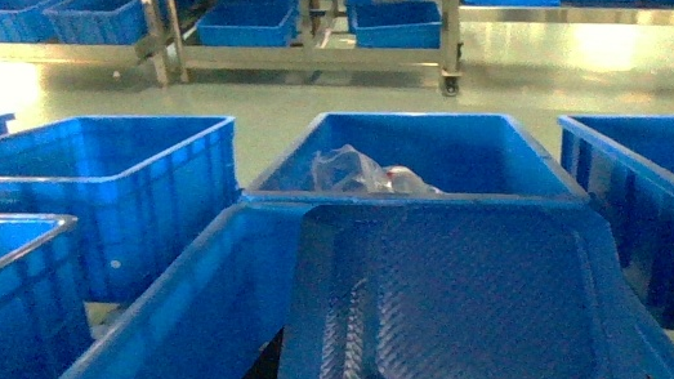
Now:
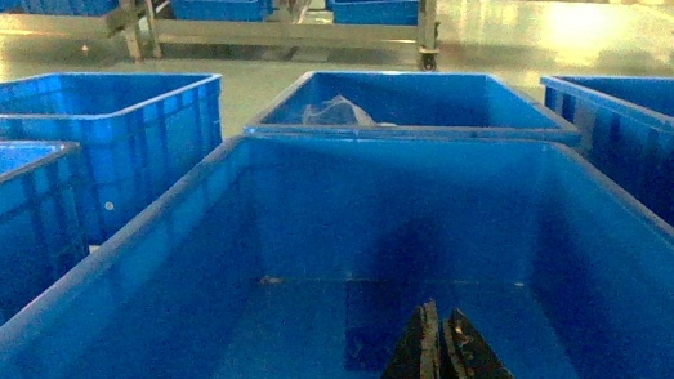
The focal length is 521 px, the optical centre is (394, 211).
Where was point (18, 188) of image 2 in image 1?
[10, 275]
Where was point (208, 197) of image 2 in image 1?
[195, 286]
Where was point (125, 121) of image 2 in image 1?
[132, 180]
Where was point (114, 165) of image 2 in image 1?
[118, 226]
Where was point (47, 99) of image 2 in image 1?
[68, 144]
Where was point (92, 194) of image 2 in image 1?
[98, 252]
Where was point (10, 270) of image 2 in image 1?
[0, 357]
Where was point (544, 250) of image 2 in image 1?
hidden
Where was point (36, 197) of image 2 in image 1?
[29, 281]
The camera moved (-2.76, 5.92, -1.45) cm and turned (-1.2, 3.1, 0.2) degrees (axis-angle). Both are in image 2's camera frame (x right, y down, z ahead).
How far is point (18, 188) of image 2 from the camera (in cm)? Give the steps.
Same point in image 1: (10, 275)
Lens distortion: small
With the camera's turn undone = (10, 275) rotated by (1.2, -3.1, -0.2) degrees = (-34, 268)
Parallax in y = 268 - 188 = 80 px
Pixels from centre = 268 - 211 = 57 px
Depth = (focal length * move down - pixels from centre * move ahead) / parallax = (521 * 5.92 - 57 * (-1.45)) / 80 = (3084.32 - (-82.65)) / 80 = 3166.97 / 80 = 39.6 cm
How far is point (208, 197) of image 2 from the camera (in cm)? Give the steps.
Same point in image 1: (195, 286)
Lens distortion: small
With the camera's turn undone = (195, 286) rotated by (1.2, -3.1, -0.2) degrees = (163, 277)
Parallax in y = 277 - 197 = 80 px
Pixels from centre = 277 - 211 = 66 px
Depth = (focal length * move down - pixels from centre * move ahead) / parallax = (521 * 5.92 - 66 * (-1.45)) / 80 = (3084.32 - (-95.7)) / 80 = 3180.02 / 80 = 39.8 cm
